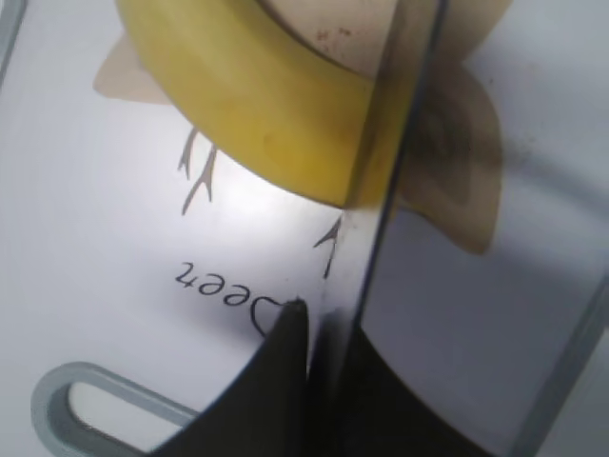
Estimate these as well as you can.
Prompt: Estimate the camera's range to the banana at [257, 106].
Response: 4.8 inches

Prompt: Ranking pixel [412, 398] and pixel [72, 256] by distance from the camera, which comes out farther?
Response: Pixel [72, 256]

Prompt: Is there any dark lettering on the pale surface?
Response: Yes, there is some dark lettering on it.

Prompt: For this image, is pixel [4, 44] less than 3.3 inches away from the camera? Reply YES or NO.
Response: NO

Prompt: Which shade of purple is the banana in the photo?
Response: None; the banana is yellow

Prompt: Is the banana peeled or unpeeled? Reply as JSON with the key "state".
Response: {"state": "unpeeled"}

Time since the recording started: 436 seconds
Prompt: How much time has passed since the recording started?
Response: 436 seconds have passed since the recording started.

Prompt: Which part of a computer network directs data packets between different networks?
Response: A router

